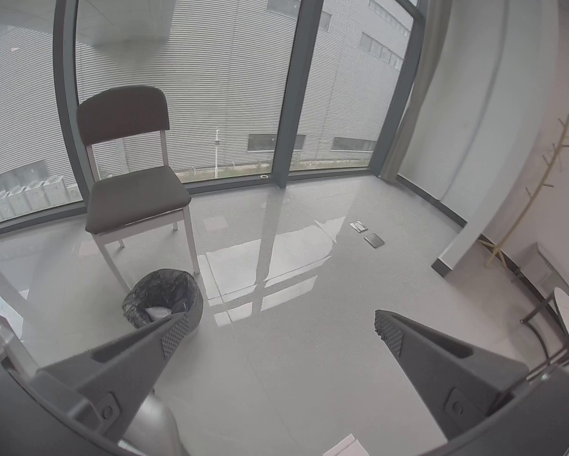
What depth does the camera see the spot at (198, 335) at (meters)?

0.70m

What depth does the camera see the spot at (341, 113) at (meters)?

1.70m

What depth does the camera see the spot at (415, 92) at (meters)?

1.69m

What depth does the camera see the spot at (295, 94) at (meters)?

1.25m

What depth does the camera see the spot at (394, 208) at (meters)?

1.85m

